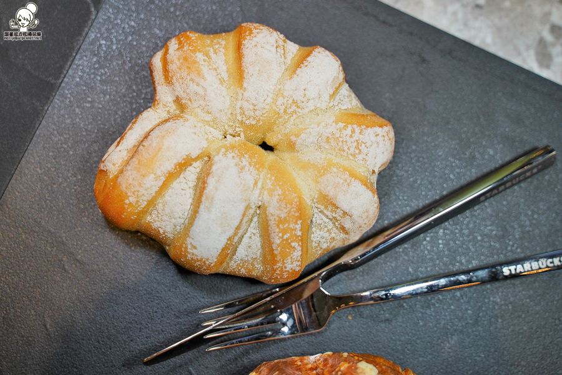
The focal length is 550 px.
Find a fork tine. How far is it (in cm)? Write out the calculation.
Location: (242, 300)
Edges: (199, 313), (284, 288)
Size in pixels = √((284 − 199)² + (313 − 288)²) = 89 px
Physical size ≈ 4.3 cm
Distance = focal length × physical size / size in pixels = 550 × 4.3 / 89 = 26.6 cm
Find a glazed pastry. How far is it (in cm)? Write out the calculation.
Location: (246, 156)
Edges: (99, 169), (391, 144)
Size in pixels = √((391 − 99)² + (169 − 144)²) = 293 px
Physical size ≈ 12.6 cm
Distance = focal length × physical size / size in pixels = 550 × 12.6 / 293 = 23.7 cm
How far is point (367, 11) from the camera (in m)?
0.29
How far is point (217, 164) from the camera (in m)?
0.23
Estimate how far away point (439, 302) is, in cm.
27.9
